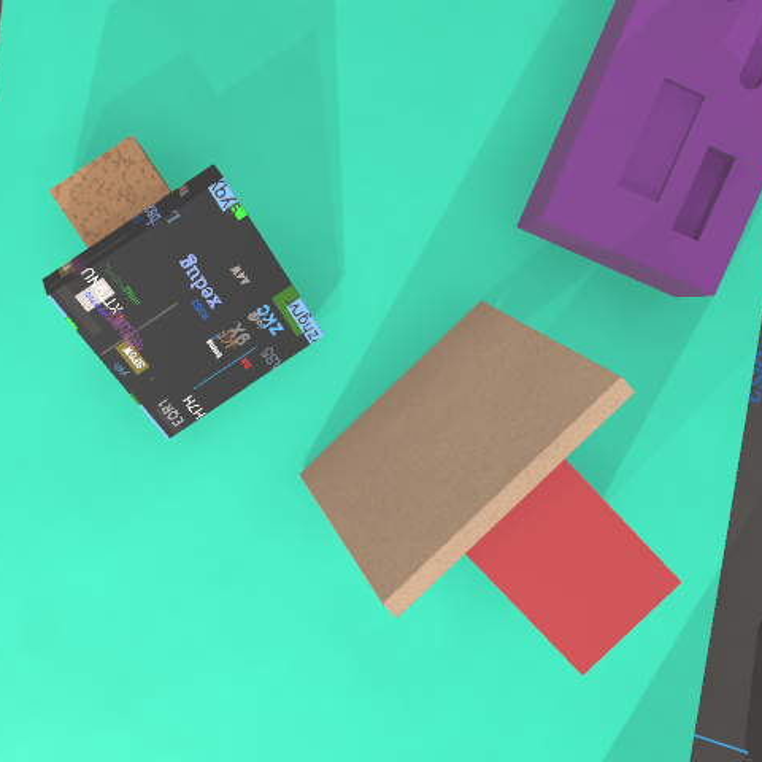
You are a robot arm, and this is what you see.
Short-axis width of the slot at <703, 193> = 0.5 inches
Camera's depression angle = 83 deg
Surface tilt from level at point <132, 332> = 33 deg
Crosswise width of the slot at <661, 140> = 0.8 inches
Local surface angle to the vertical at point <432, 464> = 18 deg
